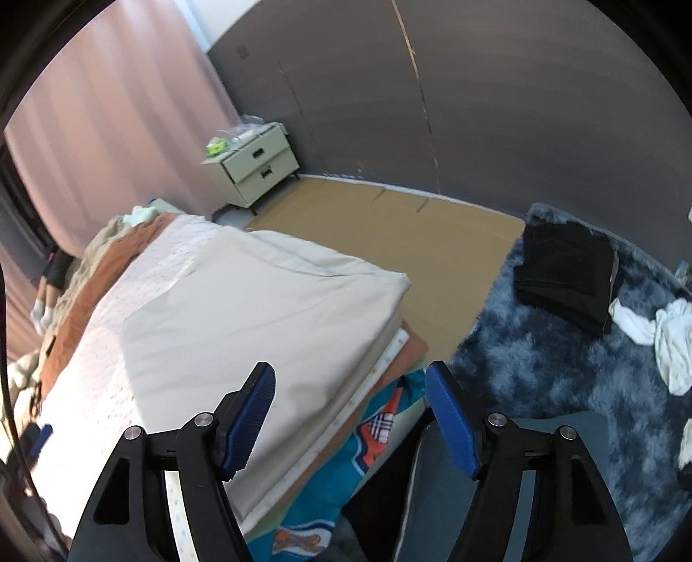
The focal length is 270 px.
which is deeper the spot at (554, 320) or the spot at (343, 110)
Use a full sentence.

Of the spot at (554, 320) and the spot at (343, 110), the camera is farther from the spot at (343, 110).

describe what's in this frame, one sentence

A two-fingered black gripper with blue pads is over a light-colored folded cloth on a stack of fabrics, with a small drawer cabinet, a pink curtain and a dark fluffy rug with clothes on it further back.

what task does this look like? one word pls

Folding

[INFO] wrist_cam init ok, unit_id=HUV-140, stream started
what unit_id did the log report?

The log reports unit_id HUV-140.

Work out which of the spot at (208, 133) and the spot at (168, 390) is closer to the camera. Use a full sentence.

Between the spot at (208, 133) and the spot at (168, 390), the one that comes first in depth is the spot at (168, 390).

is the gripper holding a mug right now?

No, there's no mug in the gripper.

Does the spot at (550, 246) fall at a range of less than 150 centimeters from the camera?

Yes

Which is closer to where the photo was taken from, the folded cloth at (242, 311) or the spot at (449, 226)? Use a full sentence.

The nearer to the camera, of the folded cloth at (242, 311) and the spot at (449, 226), is the folded cloth at (242, 311).

